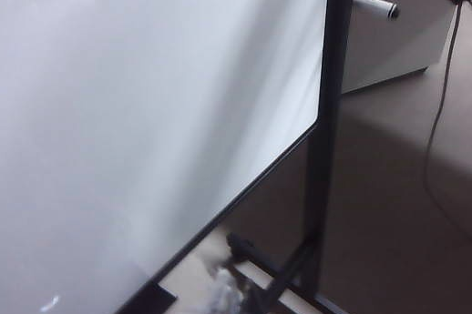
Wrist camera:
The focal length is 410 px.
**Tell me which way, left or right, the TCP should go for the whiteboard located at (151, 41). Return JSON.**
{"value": "left"}

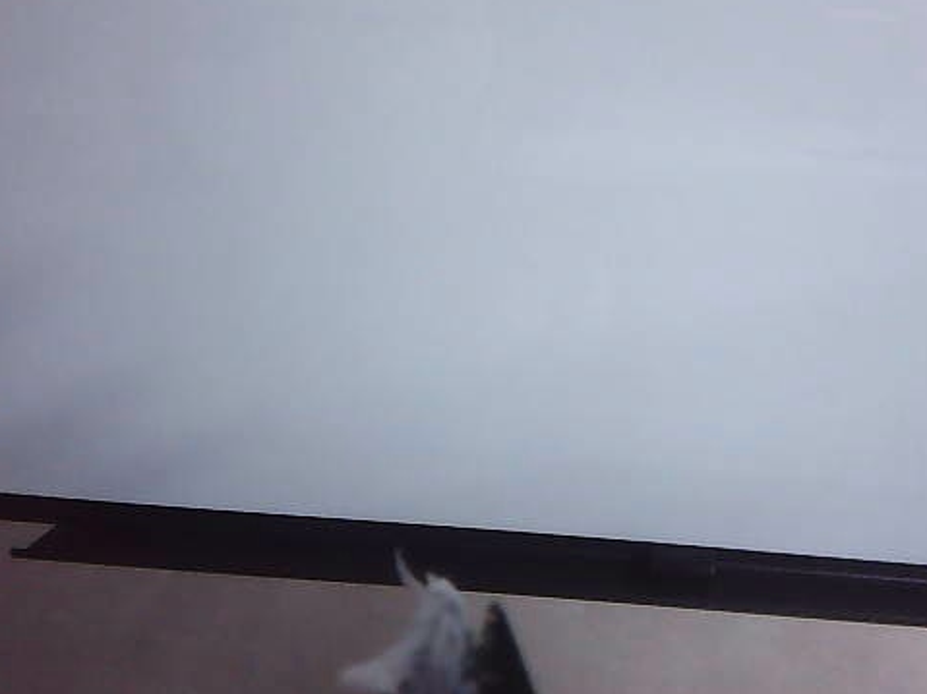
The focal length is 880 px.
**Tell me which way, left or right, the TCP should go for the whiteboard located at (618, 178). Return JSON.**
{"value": "right"}

